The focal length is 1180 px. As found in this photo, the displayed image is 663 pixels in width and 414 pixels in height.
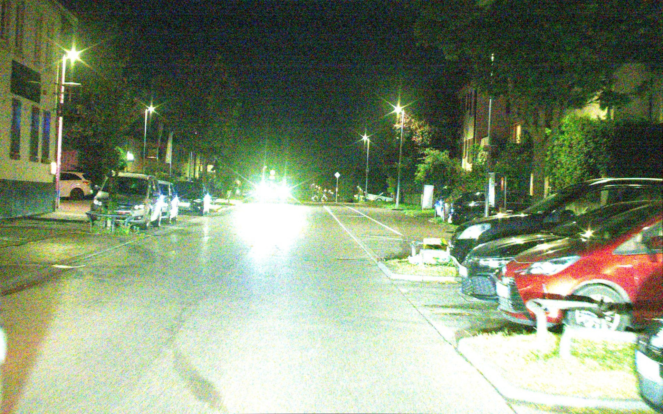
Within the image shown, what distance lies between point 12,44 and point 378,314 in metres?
23.4

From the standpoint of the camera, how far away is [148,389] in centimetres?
888

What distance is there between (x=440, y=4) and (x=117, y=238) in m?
12.0

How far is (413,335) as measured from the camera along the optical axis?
12239mm

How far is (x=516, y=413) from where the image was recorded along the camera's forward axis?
26.4 ft

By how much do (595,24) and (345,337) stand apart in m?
9.02

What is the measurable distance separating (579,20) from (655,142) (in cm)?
1525

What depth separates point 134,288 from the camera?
16.7m

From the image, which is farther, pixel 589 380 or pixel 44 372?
pixel 44 372

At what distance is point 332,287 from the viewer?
58.6 ft

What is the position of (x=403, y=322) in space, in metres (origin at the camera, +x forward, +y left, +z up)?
(13.32, -0.84, -1.34)

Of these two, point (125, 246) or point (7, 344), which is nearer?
point (7, 344)

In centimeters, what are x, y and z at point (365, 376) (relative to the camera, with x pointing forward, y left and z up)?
(950, -29, -139)

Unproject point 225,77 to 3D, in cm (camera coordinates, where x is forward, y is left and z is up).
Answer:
(5950, 522, 629)

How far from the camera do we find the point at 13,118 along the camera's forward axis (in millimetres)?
35265

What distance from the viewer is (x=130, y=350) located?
10.8 m

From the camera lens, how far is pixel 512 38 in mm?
19660

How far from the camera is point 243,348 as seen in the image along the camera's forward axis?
36.1 ft

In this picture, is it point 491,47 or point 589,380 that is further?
point 491,47

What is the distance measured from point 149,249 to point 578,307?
15.9 meters

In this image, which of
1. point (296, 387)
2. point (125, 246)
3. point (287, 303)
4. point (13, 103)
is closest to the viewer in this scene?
point (296, 387)

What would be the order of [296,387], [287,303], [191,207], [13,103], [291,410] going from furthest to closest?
[191,207] > [13,103] > [287,303] > [296,387] > [291,410]

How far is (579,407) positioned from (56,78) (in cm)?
3532
